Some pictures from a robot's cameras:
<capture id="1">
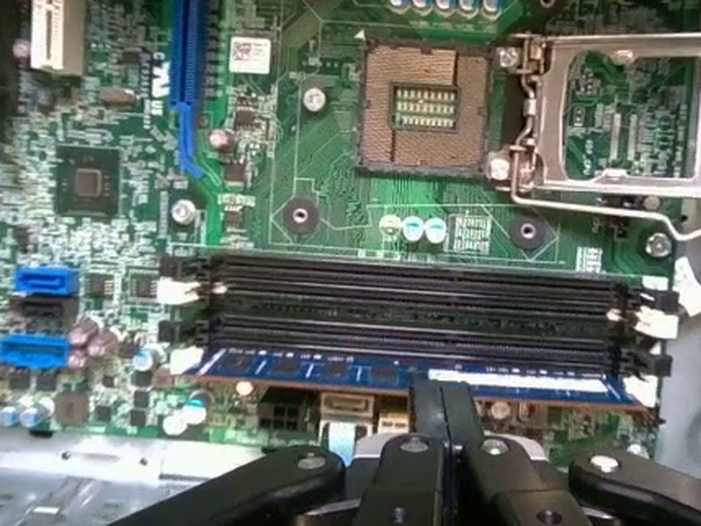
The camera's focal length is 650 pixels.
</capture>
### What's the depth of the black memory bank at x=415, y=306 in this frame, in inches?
The depth of the black memory bank at x=415, y=306 is 8.3in.

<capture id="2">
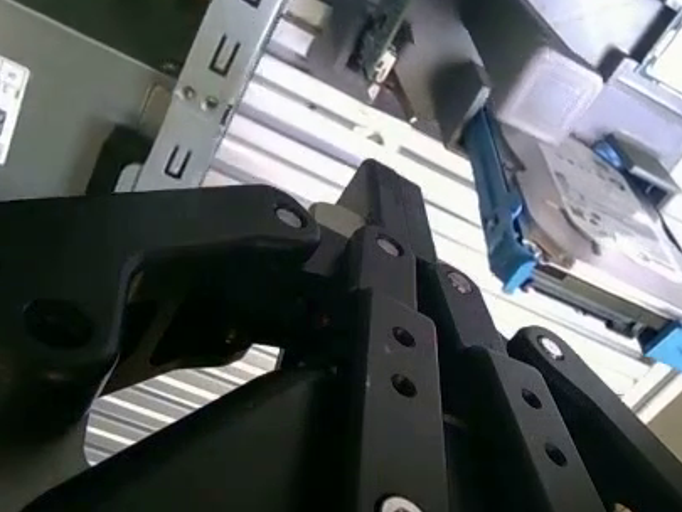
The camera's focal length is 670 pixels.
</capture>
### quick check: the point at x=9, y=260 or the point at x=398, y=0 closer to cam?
In the comparison between the point at x=9, y=260 and the point at x=398, y=0, the closer to the camera is the point at x=9, y=260.

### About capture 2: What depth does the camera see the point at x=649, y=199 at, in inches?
The point at x=649, y=199 has a depth from the camera of 13.7in.

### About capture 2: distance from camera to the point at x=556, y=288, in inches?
The distance between the camera and the point at x=556, y=288 comes out to 9.7in.

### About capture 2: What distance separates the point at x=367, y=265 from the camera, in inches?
The camera sees the point at x=367, y=265 at a depth of 4.4in.

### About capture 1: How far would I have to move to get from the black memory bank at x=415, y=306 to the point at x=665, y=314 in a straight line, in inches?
The black memory bank at x=415, y=306 and the point at x=665, y=314 sit about 3.1in from each other.

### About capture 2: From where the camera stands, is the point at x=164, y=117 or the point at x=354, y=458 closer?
The point at x=164, y=117 and the point at x=354, y=458 differ in depth, and the closer of them is the point at x=354, y=458.

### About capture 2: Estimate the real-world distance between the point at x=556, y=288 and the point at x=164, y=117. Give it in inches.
The Euclidean distance from the point at x=556, y=288 to the point at x=164, y=117 measures 6.0in.

